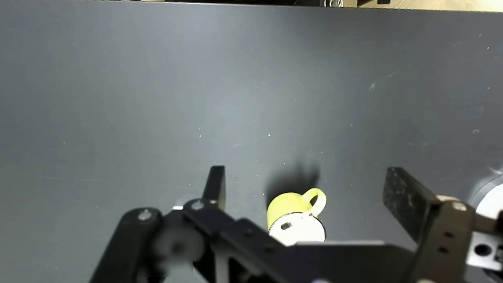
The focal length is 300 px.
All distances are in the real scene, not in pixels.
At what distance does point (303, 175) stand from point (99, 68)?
39.7 cm

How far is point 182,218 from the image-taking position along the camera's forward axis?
11.2 cm

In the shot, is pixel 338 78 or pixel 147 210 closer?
pixel 147 210

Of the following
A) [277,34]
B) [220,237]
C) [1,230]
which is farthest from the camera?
[1,230]

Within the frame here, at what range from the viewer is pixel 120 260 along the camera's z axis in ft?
0.280

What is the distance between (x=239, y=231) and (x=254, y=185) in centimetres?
46.4

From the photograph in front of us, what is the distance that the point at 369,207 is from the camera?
572 mm

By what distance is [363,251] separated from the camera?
0.093 metres

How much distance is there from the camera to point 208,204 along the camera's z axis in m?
0.117

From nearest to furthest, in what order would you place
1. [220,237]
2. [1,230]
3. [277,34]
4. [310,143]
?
[220,237] → [277,34] → [310,143] → [1,230]

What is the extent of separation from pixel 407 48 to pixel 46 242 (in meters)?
0.749

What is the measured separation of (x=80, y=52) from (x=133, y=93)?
0.332ft

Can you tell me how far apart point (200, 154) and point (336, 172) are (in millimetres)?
252

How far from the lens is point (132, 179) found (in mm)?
545

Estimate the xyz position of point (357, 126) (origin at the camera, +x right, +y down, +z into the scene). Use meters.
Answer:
(0.188, -0.026, 0.526)

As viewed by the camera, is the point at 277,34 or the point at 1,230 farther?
the point at 1,230

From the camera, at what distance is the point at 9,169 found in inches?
21.01

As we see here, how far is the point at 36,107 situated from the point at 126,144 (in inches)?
6.24

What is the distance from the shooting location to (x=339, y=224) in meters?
0.582

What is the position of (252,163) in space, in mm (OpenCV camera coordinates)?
(2, 41, 541)

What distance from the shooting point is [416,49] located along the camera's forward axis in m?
0.492

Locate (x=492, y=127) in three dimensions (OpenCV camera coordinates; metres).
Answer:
(0.430, -0.025, 0.533)

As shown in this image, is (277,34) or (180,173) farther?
(180,173)
